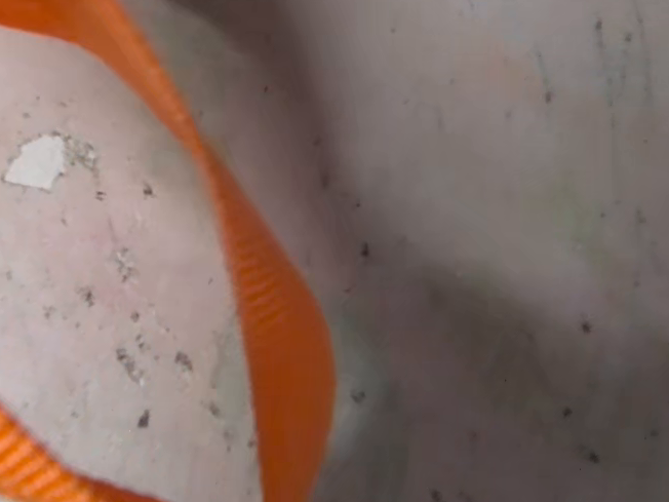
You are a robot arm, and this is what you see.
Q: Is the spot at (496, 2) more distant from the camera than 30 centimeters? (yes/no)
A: No
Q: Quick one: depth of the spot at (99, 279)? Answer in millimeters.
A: 122
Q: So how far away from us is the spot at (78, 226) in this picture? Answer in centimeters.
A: 12.2
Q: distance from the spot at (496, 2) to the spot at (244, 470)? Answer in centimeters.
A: 8.9
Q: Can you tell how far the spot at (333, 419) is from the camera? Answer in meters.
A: 0.120
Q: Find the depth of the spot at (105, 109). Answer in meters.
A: 0.125
